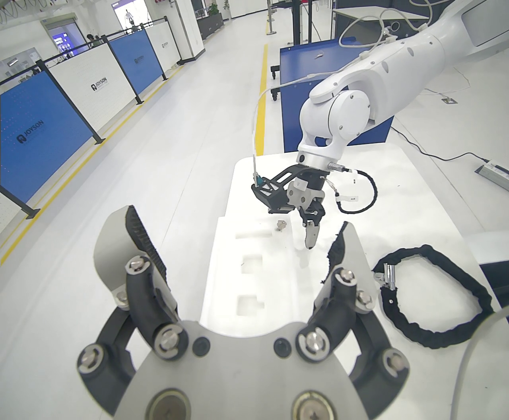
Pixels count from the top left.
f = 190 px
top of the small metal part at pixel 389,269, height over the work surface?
1.5 in

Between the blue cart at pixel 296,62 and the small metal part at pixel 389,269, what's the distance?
36.2 in

